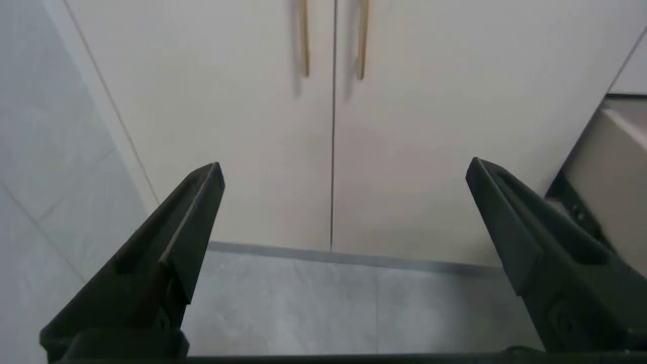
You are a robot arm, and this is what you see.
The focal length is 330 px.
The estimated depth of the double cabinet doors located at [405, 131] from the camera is 0.54 m.
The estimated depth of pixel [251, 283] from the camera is 0.82 m.
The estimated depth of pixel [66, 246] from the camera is 0.52 m.
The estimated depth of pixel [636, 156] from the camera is 0.44 m.
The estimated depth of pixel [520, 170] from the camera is 0.58 m.
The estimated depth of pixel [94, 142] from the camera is 0.55 m.
